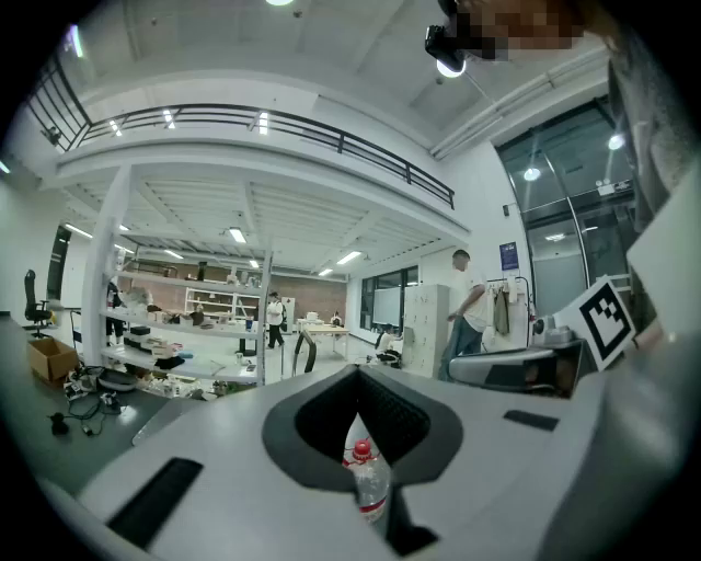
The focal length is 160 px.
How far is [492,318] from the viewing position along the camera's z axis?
197.4 centimetres

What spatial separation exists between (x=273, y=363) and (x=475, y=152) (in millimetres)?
6255

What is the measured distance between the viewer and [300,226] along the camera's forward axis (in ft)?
10.231

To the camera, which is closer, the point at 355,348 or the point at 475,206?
the point at 475,206

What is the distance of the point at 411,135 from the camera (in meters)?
2.823

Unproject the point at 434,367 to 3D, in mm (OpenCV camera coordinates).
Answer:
(1524, 1611, 2783)

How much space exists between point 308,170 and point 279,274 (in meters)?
4.226

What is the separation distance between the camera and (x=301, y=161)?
5.084ft

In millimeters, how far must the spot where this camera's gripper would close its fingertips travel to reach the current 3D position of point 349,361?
4056

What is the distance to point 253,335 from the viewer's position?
4.389ft

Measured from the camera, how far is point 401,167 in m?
2.457

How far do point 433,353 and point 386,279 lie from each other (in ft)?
10.047

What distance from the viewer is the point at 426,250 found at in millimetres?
3670

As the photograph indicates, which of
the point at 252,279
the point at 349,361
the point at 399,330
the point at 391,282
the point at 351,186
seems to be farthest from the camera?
the point at 391,282

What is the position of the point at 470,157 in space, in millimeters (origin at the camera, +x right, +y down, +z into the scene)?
(2514, -2725, 2635)

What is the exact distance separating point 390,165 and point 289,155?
1700 mm

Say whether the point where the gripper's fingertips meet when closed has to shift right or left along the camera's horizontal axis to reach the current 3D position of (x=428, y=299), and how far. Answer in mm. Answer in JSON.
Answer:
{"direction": "right", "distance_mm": 1463}

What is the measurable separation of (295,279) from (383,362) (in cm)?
377.7

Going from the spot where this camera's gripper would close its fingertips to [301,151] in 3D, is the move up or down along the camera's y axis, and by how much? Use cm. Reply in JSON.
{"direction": "up", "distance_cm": 146.9}

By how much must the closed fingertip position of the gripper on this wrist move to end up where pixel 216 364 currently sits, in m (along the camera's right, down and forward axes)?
(-1.442, 0.795, 1.225)

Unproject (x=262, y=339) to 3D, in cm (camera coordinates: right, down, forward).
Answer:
(-84.0, 51.5, 136.9)

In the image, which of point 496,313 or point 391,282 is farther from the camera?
point 391,282

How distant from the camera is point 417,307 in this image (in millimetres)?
3311

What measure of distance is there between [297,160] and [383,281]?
455.2 cm

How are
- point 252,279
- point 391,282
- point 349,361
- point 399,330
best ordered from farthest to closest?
point 391,282 > point 399,330 > point 349,361 > point 252,279

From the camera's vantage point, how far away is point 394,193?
207.2 centimetres

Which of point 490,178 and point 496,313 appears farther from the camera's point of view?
point 490,178
